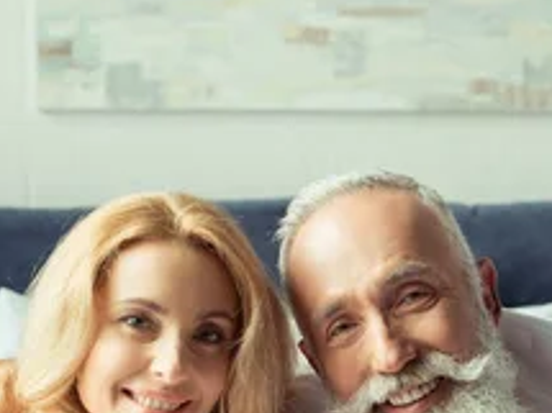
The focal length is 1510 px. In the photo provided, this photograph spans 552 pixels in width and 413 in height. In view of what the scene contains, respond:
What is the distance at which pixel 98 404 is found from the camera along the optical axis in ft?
5.78

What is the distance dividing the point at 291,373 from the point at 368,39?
194 centimetres

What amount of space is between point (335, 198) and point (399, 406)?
0.88 ft

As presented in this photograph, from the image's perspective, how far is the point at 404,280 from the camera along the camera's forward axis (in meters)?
1.73

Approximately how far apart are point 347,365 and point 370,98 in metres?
1.96

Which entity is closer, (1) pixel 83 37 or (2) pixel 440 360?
(2) pixel 440 360

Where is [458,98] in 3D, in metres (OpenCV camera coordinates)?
(0.44, -0.26, 3.65)

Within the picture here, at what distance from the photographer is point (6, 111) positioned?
364cm

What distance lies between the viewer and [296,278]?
1.83m

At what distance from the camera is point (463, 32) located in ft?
12.0

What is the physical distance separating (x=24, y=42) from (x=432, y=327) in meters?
2.14

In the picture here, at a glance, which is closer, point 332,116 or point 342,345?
point 342,345

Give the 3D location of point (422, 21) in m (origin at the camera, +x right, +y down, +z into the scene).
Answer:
(0.35, -0.44, 3.66)

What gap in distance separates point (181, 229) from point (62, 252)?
0.15 m

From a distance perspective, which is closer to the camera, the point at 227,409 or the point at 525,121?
the point at 227,409

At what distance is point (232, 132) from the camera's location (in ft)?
12.0

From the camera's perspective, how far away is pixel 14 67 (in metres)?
3.65

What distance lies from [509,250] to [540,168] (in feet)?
1.41

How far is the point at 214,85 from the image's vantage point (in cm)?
363

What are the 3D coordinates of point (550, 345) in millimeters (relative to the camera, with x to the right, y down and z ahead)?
(352, 177, 1915)

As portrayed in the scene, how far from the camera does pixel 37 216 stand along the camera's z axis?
339 centimetres
